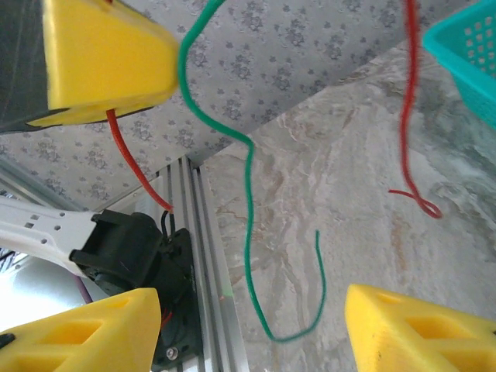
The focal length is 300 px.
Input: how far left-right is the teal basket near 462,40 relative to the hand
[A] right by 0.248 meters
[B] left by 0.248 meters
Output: [A] right by 0.248 meters
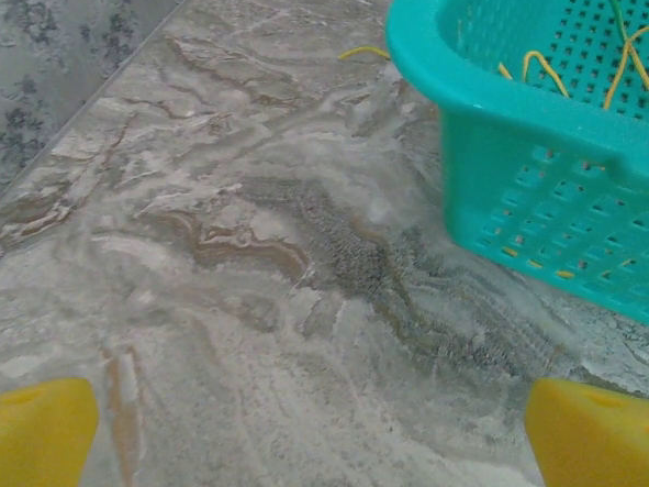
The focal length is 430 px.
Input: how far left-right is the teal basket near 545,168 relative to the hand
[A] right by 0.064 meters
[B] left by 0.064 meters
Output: [A] right by 0.064 meters
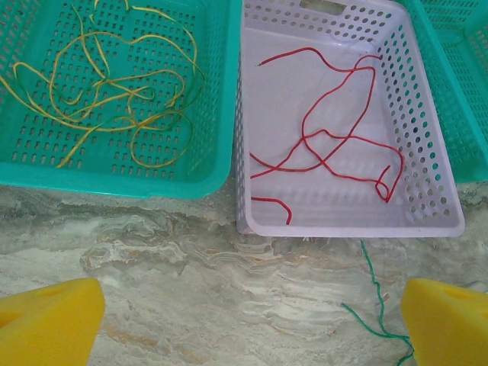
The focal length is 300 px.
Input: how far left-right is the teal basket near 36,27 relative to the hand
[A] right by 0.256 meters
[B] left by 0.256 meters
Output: [B] left by 0.256 meters
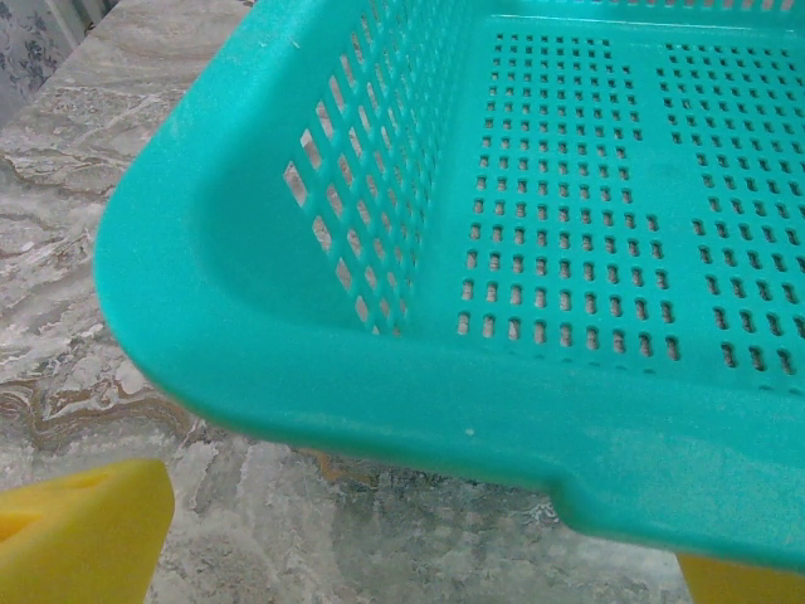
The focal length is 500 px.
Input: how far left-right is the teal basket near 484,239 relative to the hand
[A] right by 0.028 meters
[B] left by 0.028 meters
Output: [A] right by 0.028 meters
